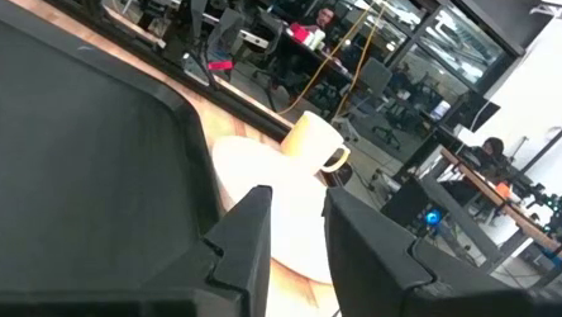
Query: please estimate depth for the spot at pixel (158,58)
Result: The camera is separated from the spot at pixel (158,58) by 0.70 m.
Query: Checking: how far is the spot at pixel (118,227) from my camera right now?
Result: The distance from the camera to the spot at pixel (118,227) is 0.35 m.
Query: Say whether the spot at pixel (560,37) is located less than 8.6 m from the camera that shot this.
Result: Yes
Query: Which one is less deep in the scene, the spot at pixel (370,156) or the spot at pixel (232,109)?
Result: Of the spot at pixel (370,156) and the spot at pixel (232,109), the shallower in depth is the spot at pixel (232,109).
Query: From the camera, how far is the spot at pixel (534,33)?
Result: The spot at pixel (534,33) appears at a camera distance of 4.65 m.
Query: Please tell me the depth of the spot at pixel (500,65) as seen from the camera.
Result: Relative to the camera, the spot at pixel (500,65) sits at a depth of 4.78 m.
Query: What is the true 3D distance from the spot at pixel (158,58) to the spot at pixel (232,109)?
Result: In the real scene, the spot at pixel (158,58) and the spot at pixel (232,109) are separated by 0.16 m, point to point.
